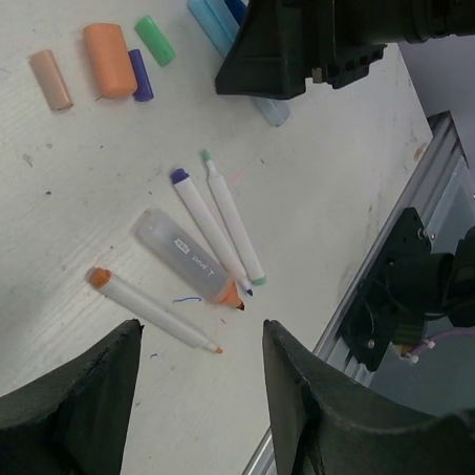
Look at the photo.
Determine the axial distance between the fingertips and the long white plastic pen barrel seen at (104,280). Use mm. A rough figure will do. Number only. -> 70
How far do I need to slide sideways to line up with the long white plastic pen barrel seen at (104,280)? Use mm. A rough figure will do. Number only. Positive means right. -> -63
